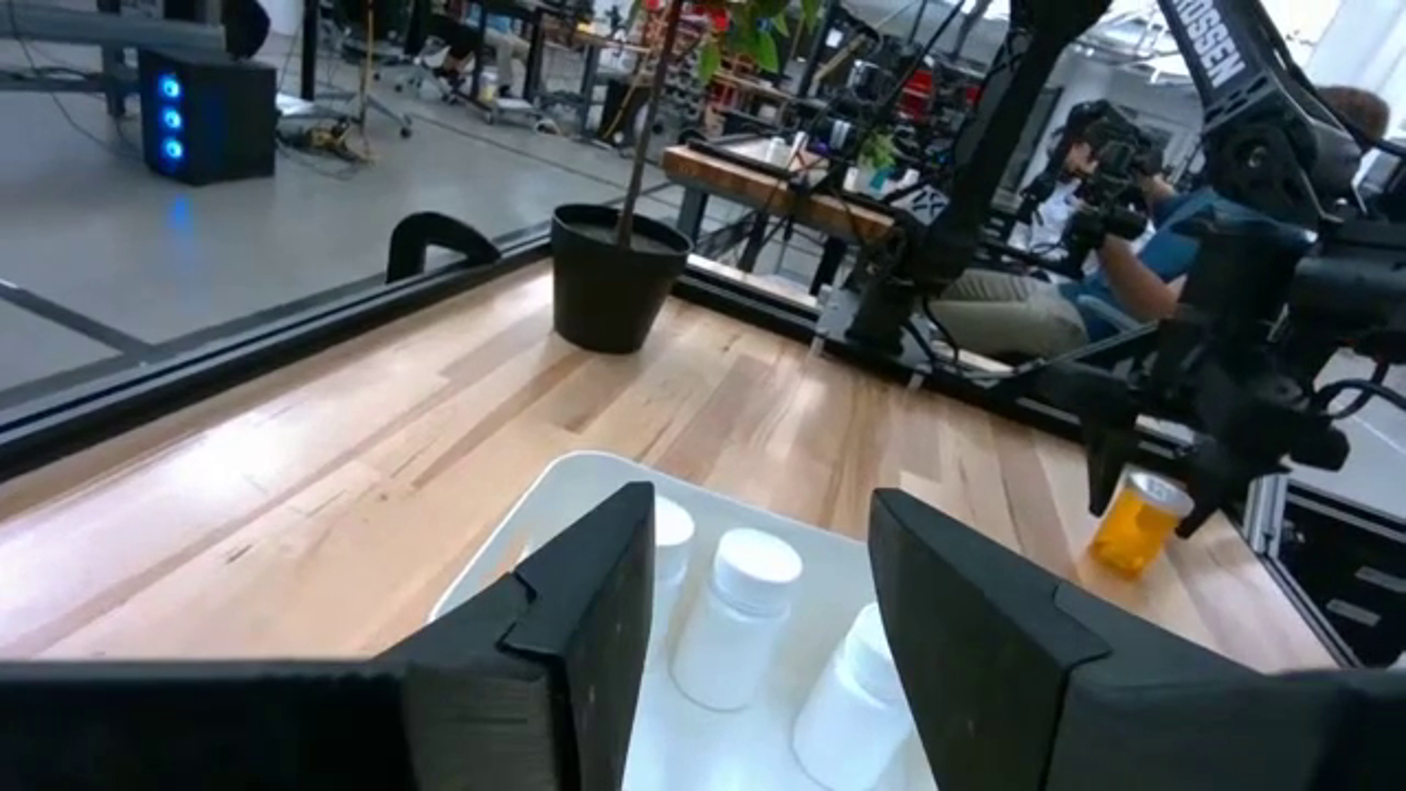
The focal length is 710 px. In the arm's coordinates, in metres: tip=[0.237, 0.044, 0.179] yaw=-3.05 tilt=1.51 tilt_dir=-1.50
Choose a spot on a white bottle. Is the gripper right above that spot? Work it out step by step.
White bottle: at (739, 614)
Spot straight below the gripper: below the image
Offset right in the image ≈ 0.039 m
Offset up in the image ≈ 0.141 m
Image right, in the arm's axes = (cos(yaw), sin(yaw)) = (cos(-3.05), sin(-3.05)) = (-0.996, -0.091)
Image up, in the arm's axes = (-sin(yaw), cos(yaw)) = (0.091, -0.996)
Move = offset right · image right + offset up · image up = 0.039 · (-0.996, -0.091) + 0.141 · (0.091, -0.996) = (-0.026, -0.144) m
New position = tip + move = (0.237, 0.044) + (-0.026, -0.144) = (0.211, -0.100) m
Length of the move = √((-0.026)² + (-0.144)²) = 0.146 m
Lined up (within 0.02 m)? 0.146 ≥ 0.02, so no
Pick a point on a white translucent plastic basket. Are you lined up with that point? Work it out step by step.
White translucent plastic basket: at (699, 750)
Spot straight below the gripper: below the image
Offset right in the image ≈ 0.036 m
Offset up in the image ≈ 0.117 m
Image right, in the arm's axes = (cos(yaw), sin(yaw)) = (cos(-3.05), sin(-3.05)) = (-0.996, -0.091)
Image up, in the arm's axes = (-sin(yaw), cos(yaw)) = (0.091, -0.996)
Move = offset right · image right + offset up · image up = 0.036 · (-0.996, -0.091) + 0.117 · (0.091, -0.996) = (-0.025, -0.120) m
New position = tip + move = (0.237, 0.044) + (-0.025, -0.120) = (0.212, -0.076) m
Length of the move = √((-0.025)² + (-0.120)²) = 0.123 m
Lined up (within 0.02 m)? 0.123 ≥ 0.02, so no
